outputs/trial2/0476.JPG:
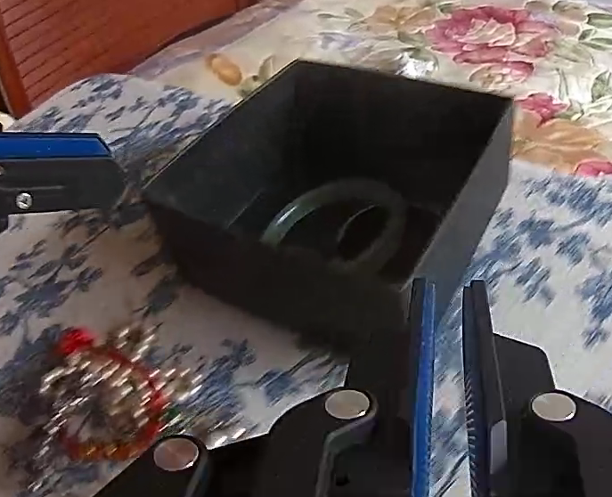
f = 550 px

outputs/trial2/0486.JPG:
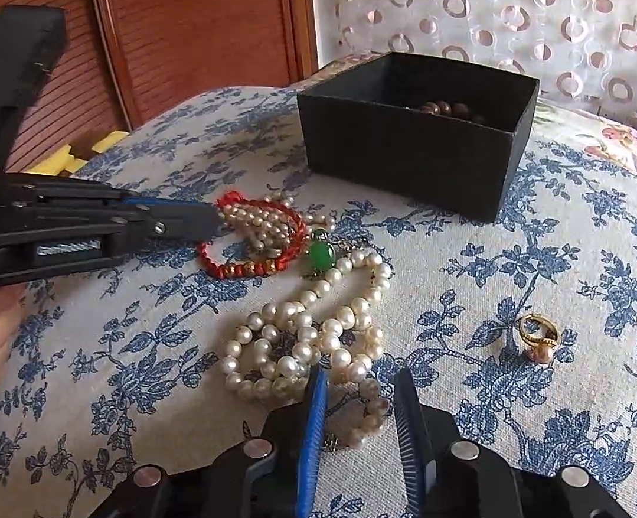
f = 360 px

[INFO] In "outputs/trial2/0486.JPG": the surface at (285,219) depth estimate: 191 millimetres
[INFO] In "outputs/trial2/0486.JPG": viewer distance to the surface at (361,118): 188 millimetres
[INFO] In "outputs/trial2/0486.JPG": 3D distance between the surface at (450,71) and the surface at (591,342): 223 millimetres
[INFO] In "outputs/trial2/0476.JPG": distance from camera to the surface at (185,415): 213 millimetres
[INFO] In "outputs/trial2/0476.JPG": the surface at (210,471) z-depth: 78 millimetres
